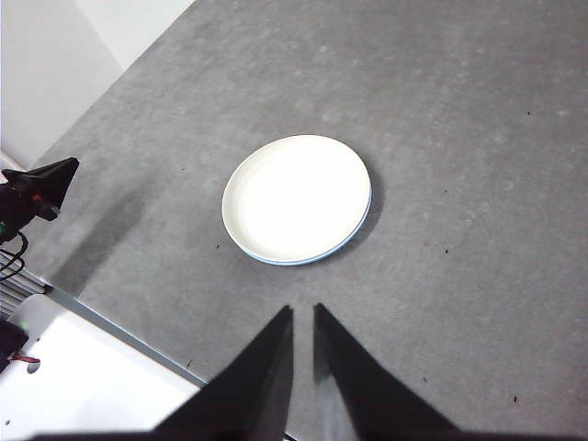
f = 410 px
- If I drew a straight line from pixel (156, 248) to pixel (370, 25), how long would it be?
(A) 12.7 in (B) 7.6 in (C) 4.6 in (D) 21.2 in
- D
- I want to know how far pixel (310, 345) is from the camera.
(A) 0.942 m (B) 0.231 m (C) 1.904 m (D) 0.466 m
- D
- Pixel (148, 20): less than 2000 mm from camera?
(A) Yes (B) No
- A
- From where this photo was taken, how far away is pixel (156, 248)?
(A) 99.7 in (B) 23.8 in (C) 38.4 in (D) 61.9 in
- B
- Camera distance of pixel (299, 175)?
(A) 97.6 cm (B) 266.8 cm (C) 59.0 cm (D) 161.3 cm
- C
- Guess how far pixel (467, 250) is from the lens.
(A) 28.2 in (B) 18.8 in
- B
